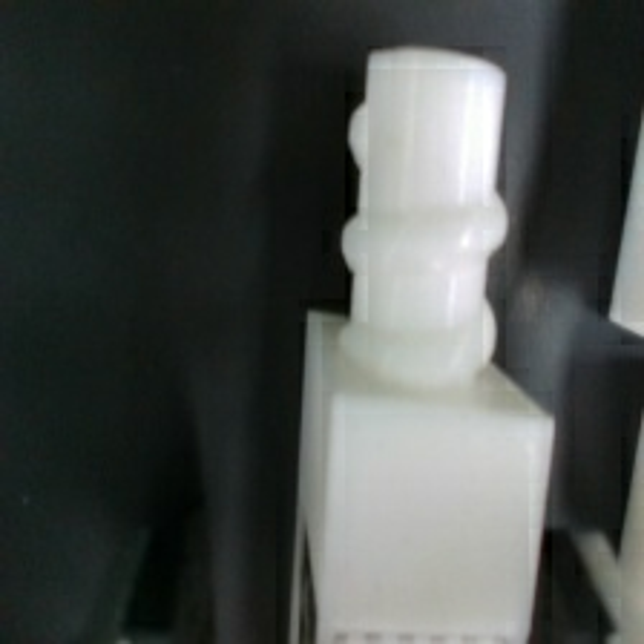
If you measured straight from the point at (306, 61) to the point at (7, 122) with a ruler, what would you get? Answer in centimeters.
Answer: That's roughly 5.0 cm.
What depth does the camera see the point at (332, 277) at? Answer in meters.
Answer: Around 0.085 m.
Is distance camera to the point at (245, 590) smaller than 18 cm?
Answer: Yes
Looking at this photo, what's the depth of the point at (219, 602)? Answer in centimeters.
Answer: About 8.9 cm from the camera.
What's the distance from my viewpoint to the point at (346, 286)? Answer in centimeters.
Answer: Somewhere near 8.6 cm.
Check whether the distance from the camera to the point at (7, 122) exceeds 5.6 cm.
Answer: Yes
